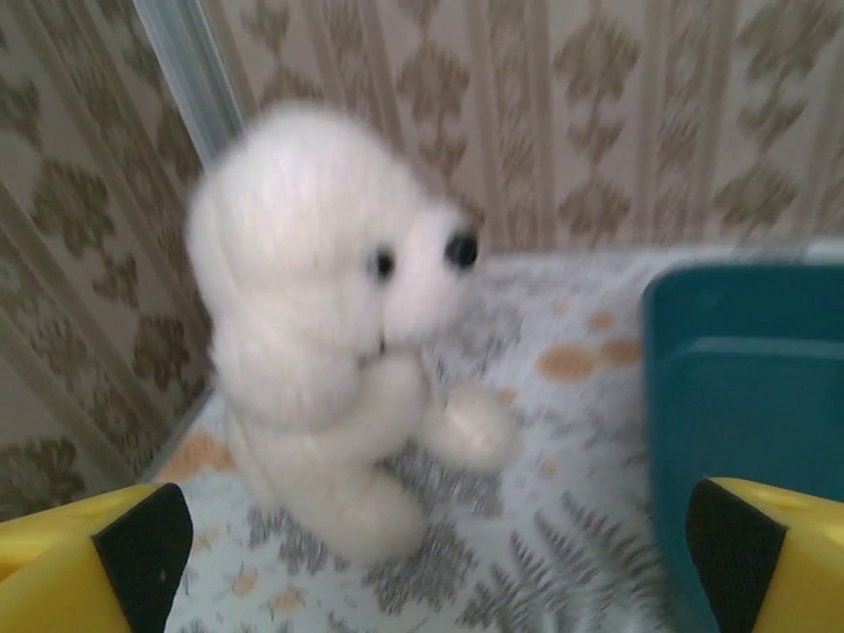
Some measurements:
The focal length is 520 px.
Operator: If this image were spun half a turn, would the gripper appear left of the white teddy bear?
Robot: yes
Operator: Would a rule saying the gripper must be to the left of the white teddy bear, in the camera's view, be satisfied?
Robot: no
